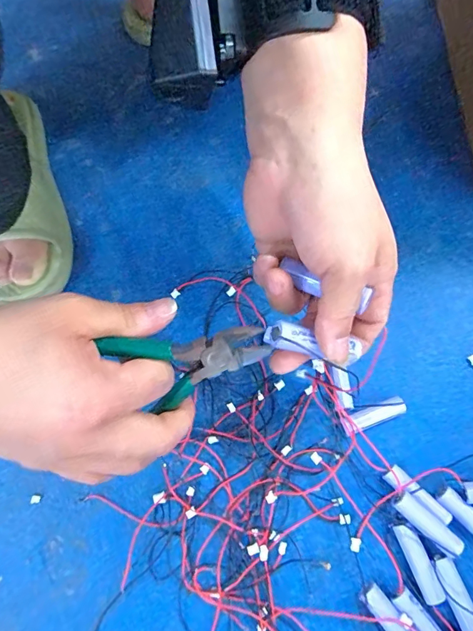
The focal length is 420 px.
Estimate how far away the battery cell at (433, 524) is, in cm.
28.2
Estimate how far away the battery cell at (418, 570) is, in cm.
28.4
